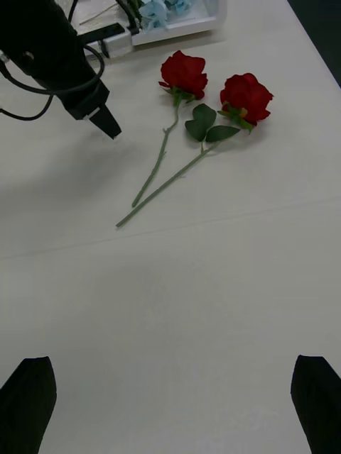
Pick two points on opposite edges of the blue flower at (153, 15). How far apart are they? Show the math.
Real size ~ 5.2 cm
Edges: (141, 15), (167, 15)
Size in the image = 167 - 141 = 26 px
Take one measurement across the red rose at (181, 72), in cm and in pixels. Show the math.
Real size ~ 8.7 cm
Edges: (162, 66), (207, 81)
Size in the image = sqrt((207 - 162)**2 + (81 - 66)**2) = 47 px
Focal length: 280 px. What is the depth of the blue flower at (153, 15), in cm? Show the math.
Depth = focal length * real size / size in the image = 280 * 5.2 / 26 = 56.0 cm
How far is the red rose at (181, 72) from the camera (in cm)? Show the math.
Depth = focal length * real size / size in the image = 280 * 8.7 / 47 = 51.8 cm
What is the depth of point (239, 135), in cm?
49.2
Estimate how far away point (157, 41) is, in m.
0.63
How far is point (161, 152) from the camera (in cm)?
49.6
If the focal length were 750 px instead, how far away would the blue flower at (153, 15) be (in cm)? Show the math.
Depth = focal length * real size / size in the image = 750 * 5.2 / 26 = 150.0 cm
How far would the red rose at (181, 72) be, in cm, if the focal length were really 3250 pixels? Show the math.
Depth = focal length * real size / size in the image = 3250 * 8.7 / 47 = 601.6 cm
